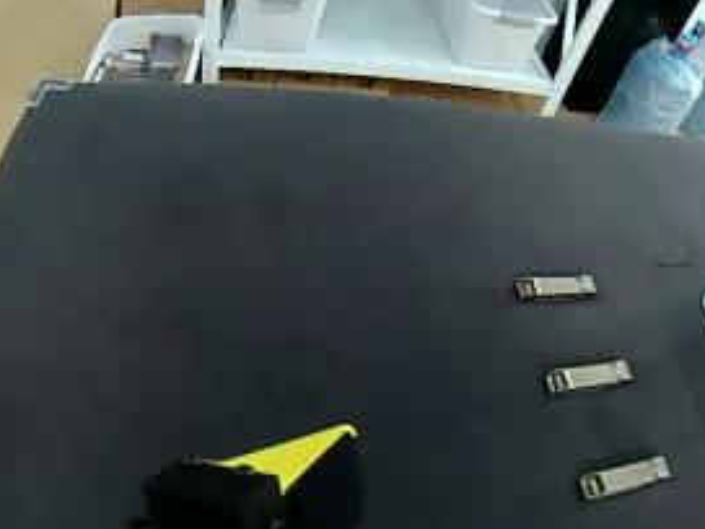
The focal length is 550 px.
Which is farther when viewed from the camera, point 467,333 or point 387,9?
point 387,9

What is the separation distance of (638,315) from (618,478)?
0.453 feet

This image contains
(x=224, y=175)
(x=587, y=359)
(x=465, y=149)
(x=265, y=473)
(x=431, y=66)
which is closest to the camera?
(x=265, y=473)

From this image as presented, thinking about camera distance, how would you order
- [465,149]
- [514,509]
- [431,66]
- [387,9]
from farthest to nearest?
[387,9] > [431,66] > [465,149] > [514,509]

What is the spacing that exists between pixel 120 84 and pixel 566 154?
405mm

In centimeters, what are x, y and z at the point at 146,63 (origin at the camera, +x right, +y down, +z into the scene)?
(-60.2, -51.0, 135.3)

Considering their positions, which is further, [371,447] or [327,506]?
[371,447]

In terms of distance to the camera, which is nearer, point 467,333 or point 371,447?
point 371,447

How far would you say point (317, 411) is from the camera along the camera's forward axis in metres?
0.28

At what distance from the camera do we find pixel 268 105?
0.43 meters

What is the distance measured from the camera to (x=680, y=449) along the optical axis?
0.29 meters

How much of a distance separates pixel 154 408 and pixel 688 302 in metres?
0.38

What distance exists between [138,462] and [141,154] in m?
0.22

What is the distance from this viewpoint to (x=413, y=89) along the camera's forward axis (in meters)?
1.69

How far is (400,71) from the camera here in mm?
1542

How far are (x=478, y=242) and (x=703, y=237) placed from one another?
23.2 cm

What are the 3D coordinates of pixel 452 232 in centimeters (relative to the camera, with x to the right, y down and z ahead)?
(7.0, -2.3, 37.9)

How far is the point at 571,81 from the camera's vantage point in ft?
5.77

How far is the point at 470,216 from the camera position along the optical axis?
0.39m

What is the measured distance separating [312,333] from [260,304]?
35 mm

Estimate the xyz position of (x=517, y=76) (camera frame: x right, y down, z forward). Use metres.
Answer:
(0.503, -0.607, 1.620)

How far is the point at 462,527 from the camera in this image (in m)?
0.25

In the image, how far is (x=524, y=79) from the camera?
5.344 ft
